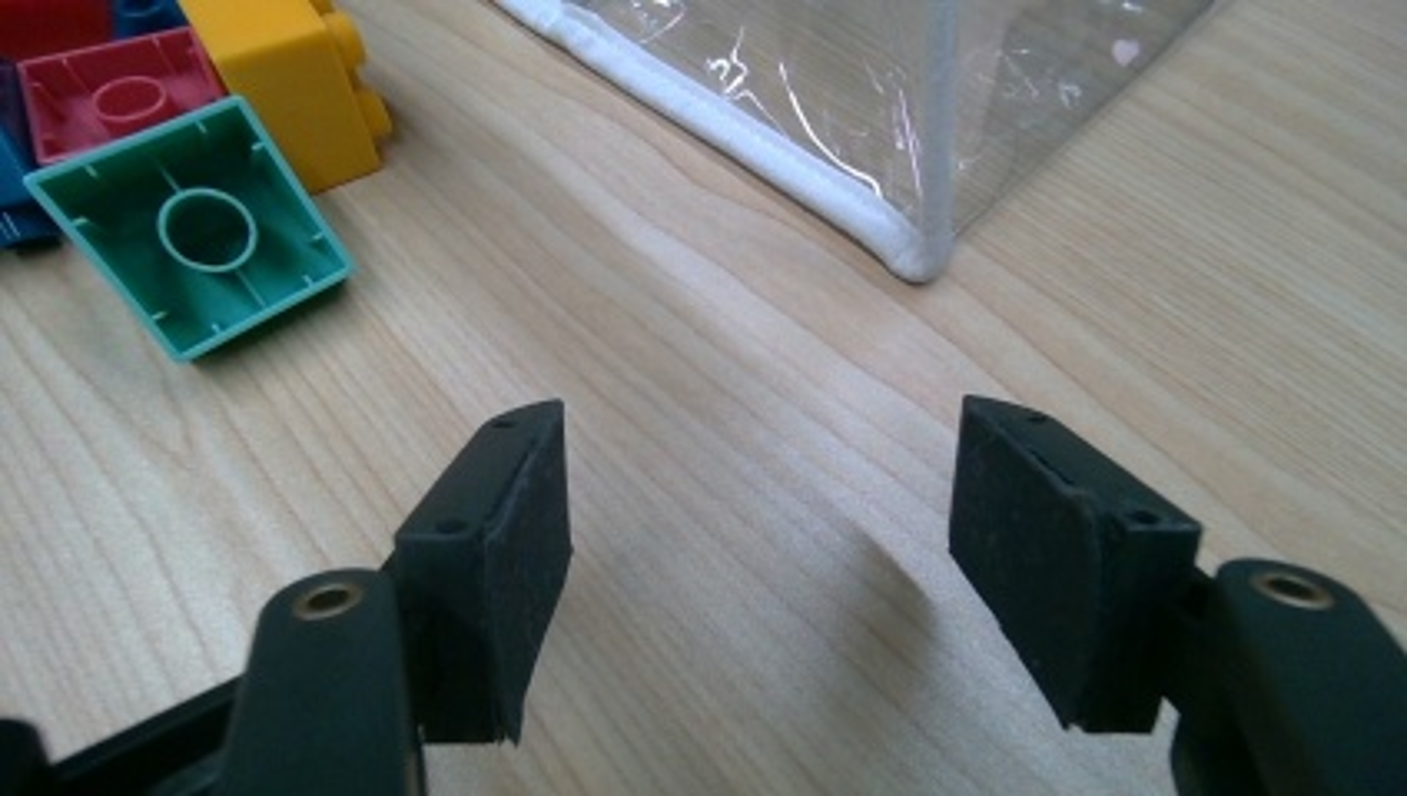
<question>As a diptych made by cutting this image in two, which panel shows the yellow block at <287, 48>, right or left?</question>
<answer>left</answer>
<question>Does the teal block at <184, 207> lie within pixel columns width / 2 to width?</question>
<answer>no</answer>
